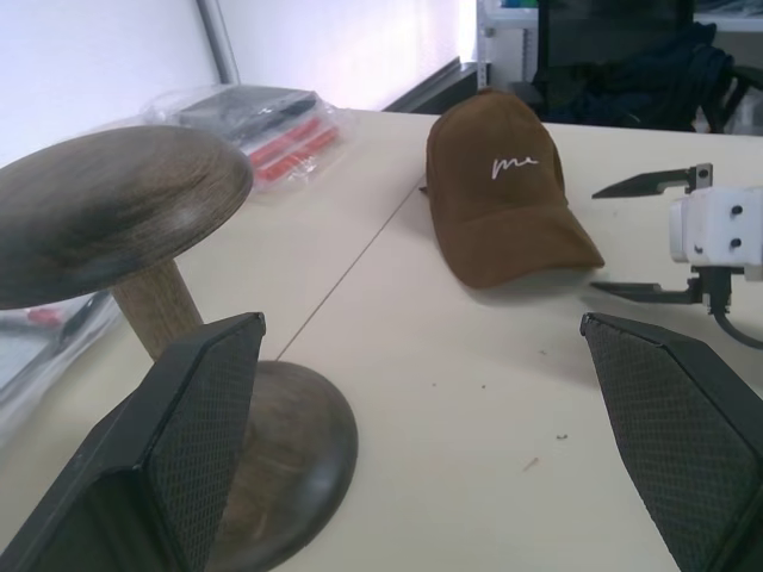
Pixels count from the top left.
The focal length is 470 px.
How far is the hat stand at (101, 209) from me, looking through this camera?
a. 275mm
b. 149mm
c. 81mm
b
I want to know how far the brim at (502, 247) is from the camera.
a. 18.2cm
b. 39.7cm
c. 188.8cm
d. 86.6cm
b
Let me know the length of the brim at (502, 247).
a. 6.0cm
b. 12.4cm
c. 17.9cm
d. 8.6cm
b
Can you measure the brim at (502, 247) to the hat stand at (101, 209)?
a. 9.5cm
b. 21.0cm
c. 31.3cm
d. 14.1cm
c
